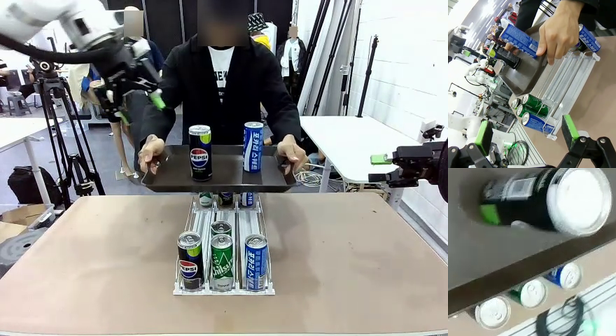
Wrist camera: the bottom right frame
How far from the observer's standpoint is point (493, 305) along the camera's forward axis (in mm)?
435

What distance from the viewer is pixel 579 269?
523 millimetres

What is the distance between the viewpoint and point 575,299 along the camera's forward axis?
0.900 metres

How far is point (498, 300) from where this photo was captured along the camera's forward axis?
43.8cm

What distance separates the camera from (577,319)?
922 millimetres

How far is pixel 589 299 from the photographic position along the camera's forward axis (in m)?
0.944

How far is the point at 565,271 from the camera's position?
1.660 feet

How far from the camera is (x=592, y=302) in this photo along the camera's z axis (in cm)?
95.2

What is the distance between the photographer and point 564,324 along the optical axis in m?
0.898
